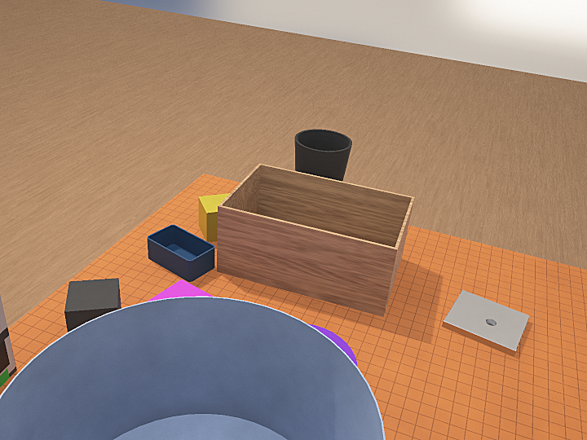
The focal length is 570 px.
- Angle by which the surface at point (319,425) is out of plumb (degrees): 4°
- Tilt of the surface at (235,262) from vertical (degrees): 0°
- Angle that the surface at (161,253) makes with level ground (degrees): 90°
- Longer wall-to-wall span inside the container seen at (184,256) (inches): 3 inches
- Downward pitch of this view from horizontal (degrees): 30°
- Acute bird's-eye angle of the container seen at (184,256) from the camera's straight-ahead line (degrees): 56°
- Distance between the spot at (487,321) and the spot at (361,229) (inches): 7 inches
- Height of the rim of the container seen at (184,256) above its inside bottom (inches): 1 inch
